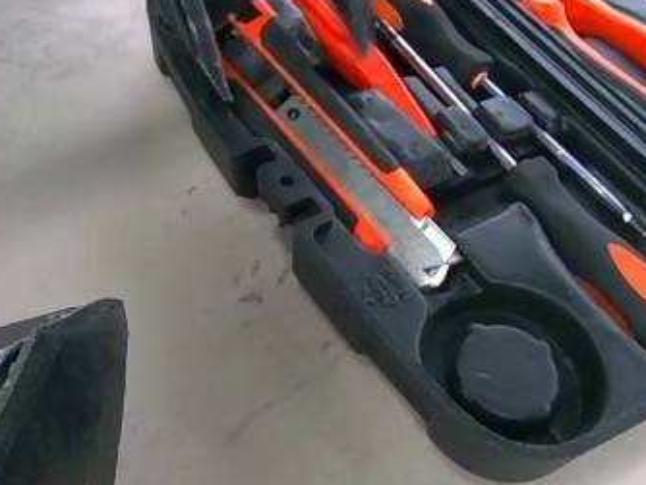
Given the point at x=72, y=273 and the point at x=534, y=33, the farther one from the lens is the point at x=534, y=33.
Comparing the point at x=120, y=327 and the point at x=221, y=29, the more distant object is the point at x=221, y=29.
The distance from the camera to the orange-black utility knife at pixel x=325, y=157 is 28 centimetres.
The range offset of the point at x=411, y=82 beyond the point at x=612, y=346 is 6 centimetres.
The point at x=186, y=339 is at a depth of 25 centimetres.
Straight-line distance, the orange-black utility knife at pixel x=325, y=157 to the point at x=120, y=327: 19 centimetres.
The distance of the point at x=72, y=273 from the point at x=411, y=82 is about 15 centimetres.
